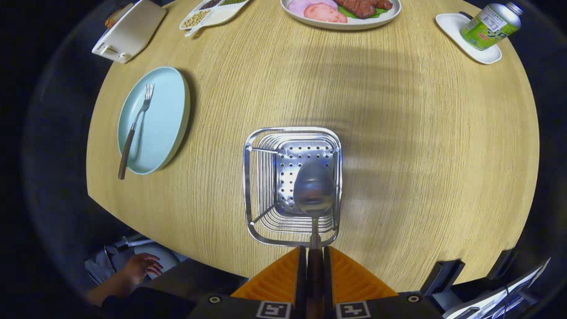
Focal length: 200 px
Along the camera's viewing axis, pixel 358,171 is 23 centimeters out.
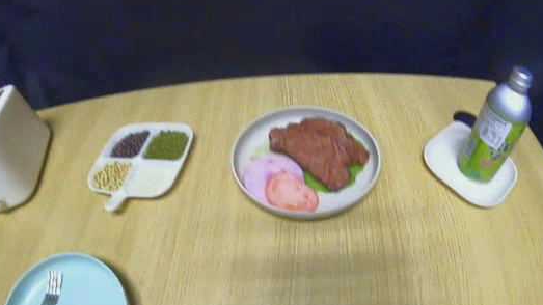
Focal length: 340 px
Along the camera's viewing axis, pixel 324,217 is 41 centimeters out.
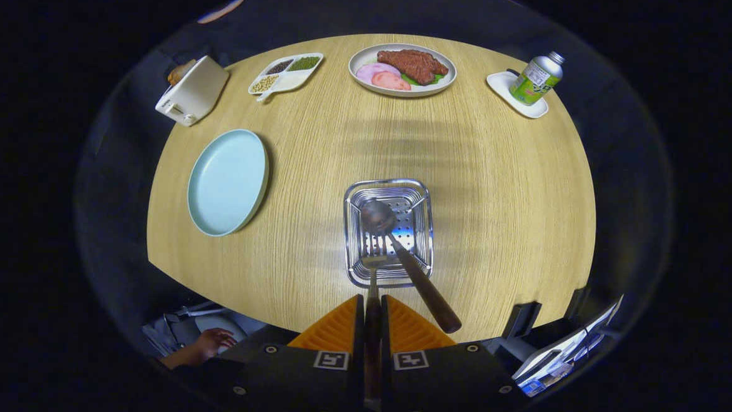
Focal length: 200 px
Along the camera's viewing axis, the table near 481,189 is 26 centimeters out.
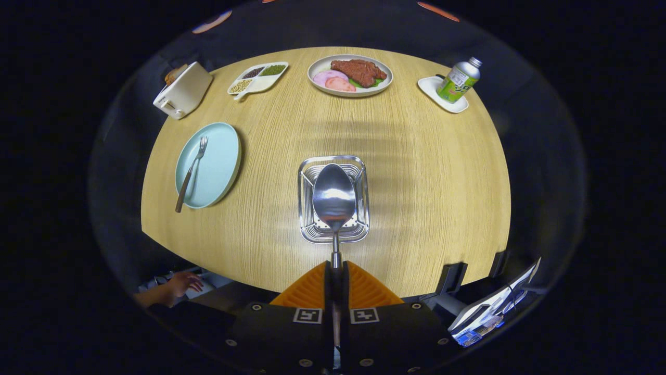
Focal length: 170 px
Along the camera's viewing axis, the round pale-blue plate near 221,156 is 28 centimeters out.
